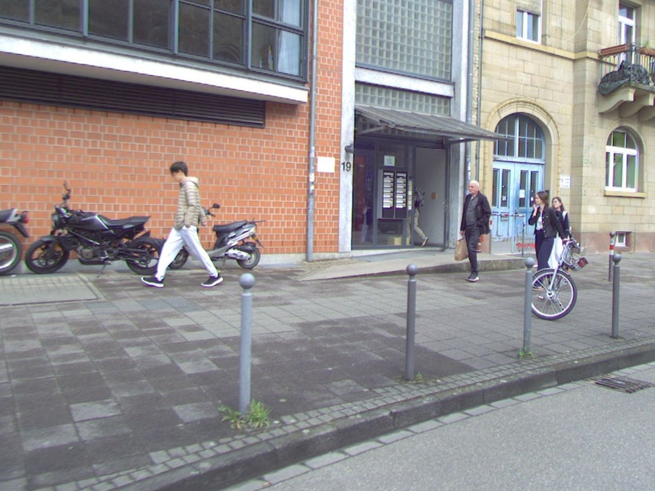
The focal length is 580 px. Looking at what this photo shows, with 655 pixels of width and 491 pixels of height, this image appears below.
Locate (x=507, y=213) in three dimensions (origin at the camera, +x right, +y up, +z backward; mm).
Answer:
(4800, 806, -15141)

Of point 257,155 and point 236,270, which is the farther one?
point 257,155

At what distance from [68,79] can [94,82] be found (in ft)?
1.24

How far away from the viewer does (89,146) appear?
9.59 meters

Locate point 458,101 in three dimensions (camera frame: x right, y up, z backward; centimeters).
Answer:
(318, 337, -1375)

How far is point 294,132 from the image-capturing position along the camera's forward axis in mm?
11467

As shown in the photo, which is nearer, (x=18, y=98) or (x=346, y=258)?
(x=18, y=98)

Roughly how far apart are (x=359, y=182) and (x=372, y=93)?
2687 mm

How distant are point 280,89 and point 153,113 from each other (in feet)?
7.57

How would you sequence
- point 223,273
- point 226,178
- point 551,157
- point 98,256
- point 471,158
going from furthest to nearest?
1. point 551,157
2. point 471,158
3. point 226,178
4. point 223,273
5. point 98,256

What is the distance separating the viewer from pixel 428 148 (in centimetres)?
1479

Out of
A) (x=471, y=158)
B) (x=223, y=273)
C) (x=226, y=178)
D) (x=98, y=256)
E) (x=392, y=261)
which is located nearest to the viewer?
(x=98, y=256)

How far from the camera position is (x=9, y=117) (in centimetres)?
897

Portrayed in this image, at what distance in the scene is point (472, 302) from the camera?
8091mm

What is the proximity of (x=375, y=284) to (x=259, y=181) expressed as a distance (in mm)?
3310

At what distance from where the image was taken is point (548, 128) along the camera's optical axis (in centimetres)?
1554

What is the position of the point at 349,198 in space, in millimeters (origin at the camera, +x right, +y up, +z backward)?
(472, 967, -12218)

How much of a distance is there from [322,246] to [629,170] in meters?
11.5

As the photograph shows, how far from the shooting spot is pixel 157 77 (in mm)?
9485

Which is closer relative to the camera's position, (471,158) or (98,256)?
(98,256)

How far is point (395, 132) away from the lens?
13148mm

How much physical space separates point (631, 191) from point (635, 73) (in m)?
3.48

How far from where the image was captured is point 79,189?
9.58m
